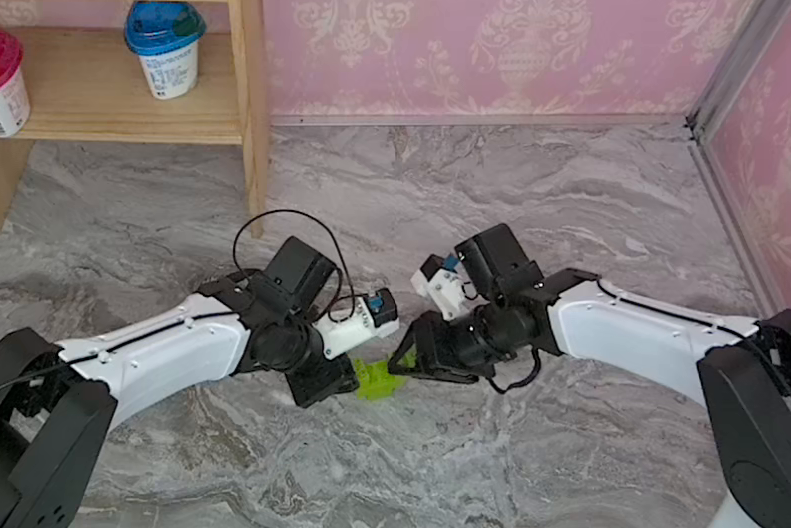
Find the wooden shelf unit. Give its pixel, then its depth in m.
(9, 44), 0.867 m
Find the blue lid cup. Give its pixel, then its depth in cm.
(167, 47), 88.1 cm
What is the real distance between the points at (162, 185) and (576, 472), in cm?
69.8
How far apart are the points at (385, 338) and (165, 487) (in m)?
0.312
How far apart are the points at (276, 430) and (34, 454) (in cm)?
47.5
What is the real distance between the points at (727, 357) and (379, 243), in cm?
61.2
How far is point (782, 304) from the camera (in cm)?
106.7
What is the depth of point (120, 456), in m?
0.886
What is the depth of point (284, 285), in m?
0.723
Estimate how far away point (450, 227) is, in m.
1.093
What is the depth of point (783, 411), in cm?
48.0
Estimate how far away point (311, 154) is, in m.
1.185
